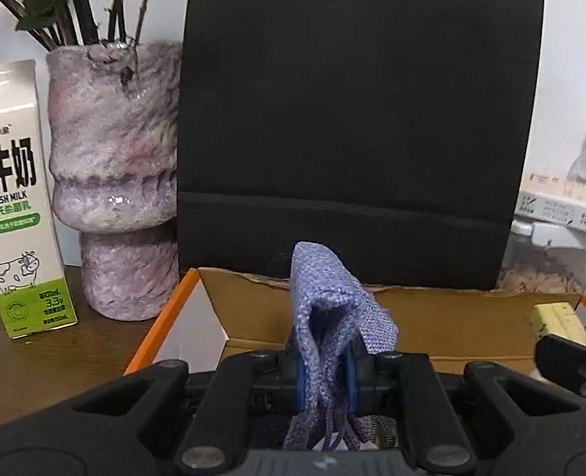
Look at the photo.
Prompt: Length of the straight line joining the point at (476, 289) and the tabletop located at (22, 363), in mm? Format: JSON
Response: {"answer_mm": 383}

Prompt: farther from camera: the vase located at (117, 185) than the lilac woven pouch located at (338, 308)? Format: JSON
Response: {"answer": true}

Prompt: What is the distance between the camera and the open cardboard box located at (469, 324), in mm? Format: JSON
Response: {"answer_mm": 311}

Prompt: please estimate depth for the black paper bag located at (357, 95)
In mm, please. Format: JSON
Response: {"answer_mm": 267}

